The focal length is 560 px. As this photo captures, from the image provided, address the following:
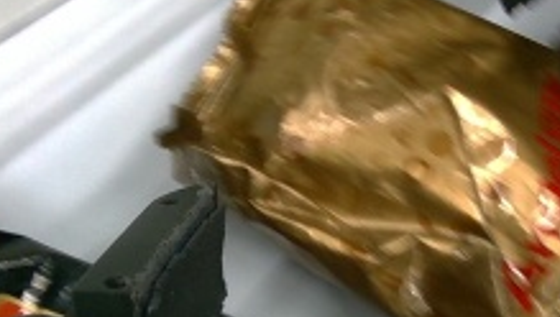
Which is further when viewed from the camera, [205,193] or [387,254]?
[387,254]

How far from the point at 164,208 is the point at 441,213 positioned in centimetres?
5.8

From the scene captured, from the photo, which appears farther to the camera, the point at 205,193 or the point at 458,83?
the point at 458,83

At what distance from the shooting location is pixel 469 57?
131mm

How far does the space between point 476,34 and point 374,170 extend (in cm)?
4.8

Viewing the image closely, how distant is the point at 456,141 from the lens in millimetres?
120

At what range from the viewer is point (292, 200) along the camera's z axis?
0.117 meters

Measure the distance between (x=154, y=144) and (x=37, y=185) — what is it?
0.094 ft

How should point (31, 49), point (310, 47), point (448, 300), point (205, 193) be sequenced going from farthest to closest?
1. point (31, 49)
2. point (310, 47)
3. point (448, 300)
4. point (205, 193)

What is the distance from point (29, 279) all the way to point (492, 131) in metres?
0.097

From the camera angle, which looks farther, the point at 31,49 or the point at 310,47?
the point at 31,49

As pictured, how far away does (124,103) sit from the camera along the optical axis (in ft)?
0.496

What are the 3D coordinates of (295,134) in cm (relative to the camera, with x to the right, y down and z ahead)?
(0.4, -0.5, 12.2)

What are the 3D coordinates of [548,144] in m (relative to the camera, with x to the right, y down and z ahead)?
(0.063, -0.003, 0.123)

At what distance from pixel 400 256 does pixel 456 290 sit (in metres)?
0.013

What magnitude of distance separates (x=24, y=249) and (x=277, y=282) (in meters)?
0.056

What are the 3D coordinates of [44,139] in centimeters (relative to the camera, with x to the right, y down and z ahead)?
(-5.7, -0.4, 14.4)

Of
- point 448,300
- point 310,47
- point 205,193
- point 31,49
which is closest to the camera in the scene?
point 205,193

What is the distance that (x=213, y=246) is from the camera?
0.085 metres

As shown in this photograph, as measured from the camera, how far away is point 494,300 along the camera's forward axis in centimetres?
10.8

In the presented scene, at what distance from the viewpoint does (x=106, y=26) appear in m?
0.162

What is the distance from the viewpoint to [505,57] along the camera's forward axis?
5.30 inches

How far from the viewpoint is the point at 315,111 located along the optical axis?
0.124 metres
